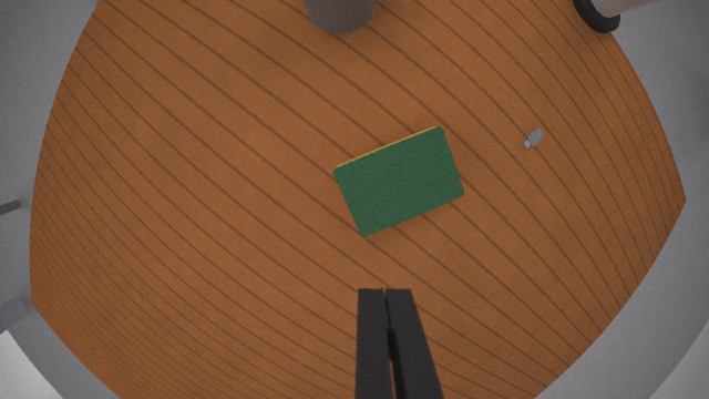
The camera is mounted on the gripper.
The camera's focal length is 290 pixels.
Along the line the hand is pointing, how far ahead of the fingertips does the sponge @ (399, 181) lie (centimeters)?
approx. 16.9 centimeters
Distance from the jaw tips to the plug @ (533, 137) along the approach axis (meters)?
approx. 0.196 meters
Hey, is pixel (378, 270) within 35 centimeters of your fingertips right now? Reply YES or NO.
YES
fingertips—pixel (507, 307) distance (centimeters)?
approx. 32.1 centimeters
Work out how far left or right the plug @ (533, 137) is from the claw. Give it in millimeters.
right by 186 millimeters
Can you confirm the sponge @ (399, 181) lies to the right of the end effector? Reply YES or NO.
YES
